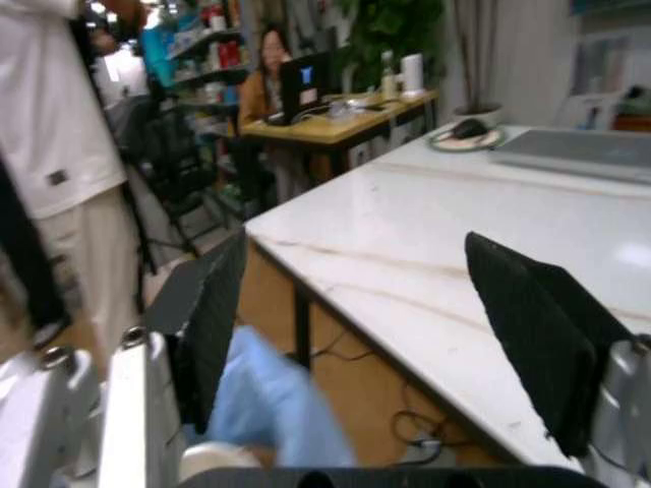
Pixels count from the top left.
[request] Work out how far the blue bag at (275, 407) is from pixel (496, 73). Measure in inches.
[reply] 118.9 in
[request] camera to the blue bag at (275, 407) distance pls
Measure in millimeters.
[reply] 205 mm
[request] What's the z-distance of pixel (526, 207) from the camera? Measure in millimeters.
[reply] 588 mm
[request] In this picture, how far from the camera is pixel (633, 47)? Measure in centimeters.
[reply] 191.2 cm
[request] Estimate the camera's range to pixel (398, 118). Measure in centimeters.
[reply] 169.9 cm
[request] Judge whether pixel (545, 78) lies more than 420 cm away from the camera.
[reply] No
